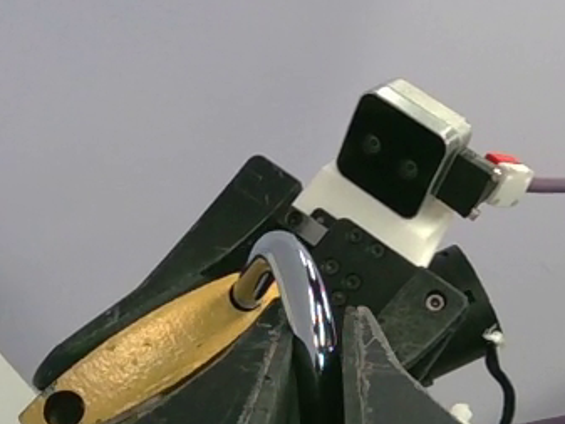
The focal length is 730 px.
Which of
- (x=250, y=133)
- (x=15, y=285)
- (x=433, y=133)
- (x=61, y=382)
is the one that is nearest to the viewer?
(x=61, y=382)

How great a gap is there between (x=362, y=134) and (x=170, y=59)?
56.3 cm

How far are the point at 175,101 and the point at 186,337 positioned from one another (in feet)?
2.154

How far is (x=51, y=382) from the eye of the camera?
19.8 centimetres

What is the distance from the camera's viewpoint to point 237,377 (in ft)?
0.330

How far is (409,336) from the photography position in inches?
9.83

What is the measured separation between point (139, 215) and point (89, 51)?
0.618ft

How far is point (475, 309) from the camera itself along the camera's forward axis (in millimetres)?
336

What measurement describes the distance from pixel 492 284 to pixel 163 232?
0.389 m

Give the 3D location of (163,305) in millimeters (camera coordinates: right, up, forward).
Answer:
(-34, -28, 217)

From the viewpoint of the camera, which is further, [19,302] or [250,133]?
[19,302]

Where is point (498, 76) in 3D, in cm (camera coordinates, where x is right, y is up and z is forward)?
(23.8, 14.8, 78.1)

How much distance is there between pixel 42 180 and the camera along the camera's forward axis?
0.853 m

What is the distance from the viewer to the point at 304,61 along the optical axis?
799mm

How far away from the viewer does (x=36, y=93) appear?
83.5 cm

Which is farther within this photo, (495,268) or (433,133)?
(495,268)

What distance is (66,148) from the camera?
84.3 cm

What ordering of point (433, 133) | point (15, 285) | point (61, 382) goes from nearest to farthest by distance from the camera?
point (61, 382)
point (433, 133)
point (15, 285)

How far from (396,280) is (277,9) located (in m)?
0.581

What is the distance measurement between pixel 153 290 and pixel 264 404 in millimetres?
142

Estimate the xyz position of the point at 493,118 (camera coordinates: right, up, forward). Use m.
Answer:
(0.235, 0.103, 0.790)

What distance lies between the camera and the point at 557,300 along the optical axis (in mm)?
836

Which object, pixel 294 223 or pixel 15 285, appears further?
pixel 15 285
